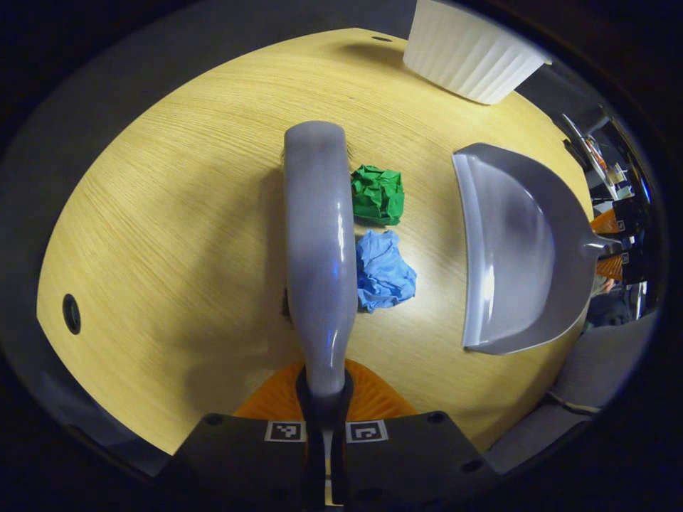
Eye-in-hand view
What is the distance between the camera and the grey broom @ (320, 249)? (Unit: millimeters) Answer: Around 101 mm.
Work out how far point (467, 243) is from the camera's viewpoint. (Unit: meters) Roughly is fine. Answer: Maybe 0.19 m.
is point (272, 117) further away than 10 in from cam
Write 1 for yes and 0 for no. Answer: 0
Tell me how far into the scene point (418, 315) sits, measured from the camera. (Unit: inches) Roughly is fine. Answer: About 7 in.
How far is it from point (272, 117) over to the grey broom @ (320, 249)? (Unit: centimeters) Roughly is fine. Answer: I get 17 cm.
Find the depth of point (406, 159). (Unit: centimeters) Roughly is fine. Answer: Roughly 19 cm from the viewpoint.
